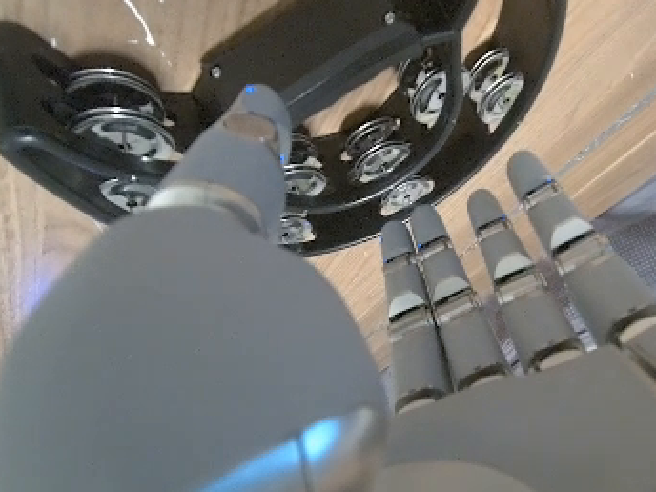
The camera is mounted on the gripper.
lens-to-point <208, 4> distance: 19.6 centimetres
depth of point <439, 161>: 28.5 centimetres
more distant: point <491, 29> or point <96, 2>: Point <491, 29>
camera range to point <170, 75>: 21.7 centimetres
